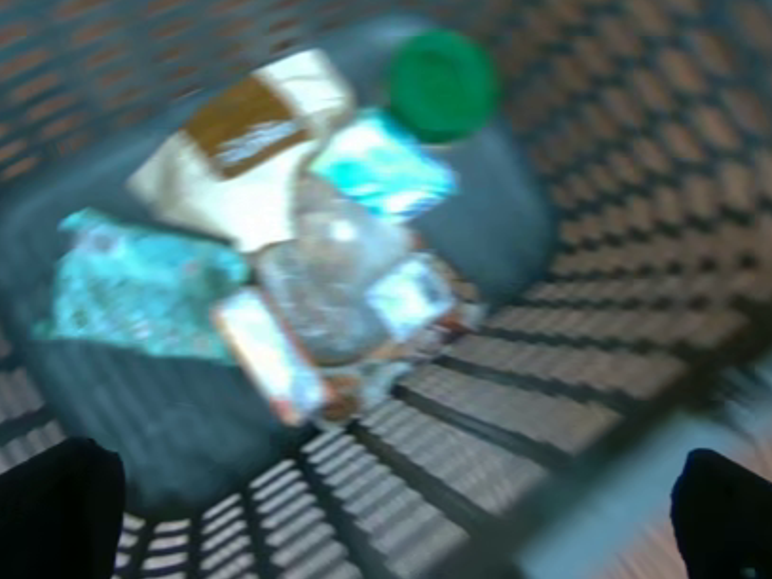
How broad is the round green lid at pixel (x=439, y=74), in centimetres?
7.0 cm.
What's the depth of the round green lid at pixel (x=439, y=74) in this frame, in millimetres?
377 mm.
